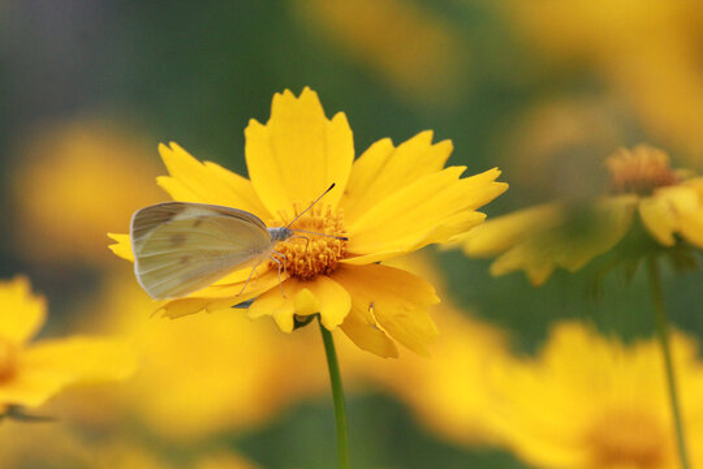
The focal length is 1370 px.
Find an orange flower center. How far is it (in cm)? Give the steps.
Pixel: (639, 170)
Endpoints: (608, 170), (675, 172)
Span in the image = √((675 - 608)² + (172 - 170)²) = 67 px
Physical span ≈ 1.1 cm
Depth = focal length · physical span / span in the image = 1370 · 1.1 / 67 = 22.5 cm
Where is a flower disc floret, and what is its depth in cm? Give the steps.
Pixel: (313, 245)
Endpoints: (290, 275), (337, 210)
Span in the image = √((337 - 290)² + (275 - 210)²) = 80 px
Physical span ≈ 1.3 cm
Depth = focal length · physical span / span in the image = 1370 · 1.3 / 80 = 22.3 cm
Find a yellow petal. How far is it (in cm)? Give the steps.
Pixel: (423, 211)
Endpoints: (348, 246), (499, 173)
Span in the image = √((499 - 348)² + (246 - 173)²) = 168 px
Physical span ≈ 2.6 cm
Depth = focal length · physical span / span in the image = 1370 · 2.6 / 168 = 21.2 cm
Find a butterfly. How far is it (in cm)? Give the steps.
Pixel: (202, 244)
Endpoints: (134, 254), (345, 239)
Span in the image = √((345 - 134)² + (254 - 239)²) = 212 px
Physical span ≈ 3.5 cm
Depth = focal length · physical span / span in the image = 1370 · 3.5 / 212 = 22.6 cm
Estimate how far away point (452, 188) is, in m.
0.21
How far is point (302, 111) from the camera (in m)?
0.24
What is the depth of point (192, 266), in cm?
22.9
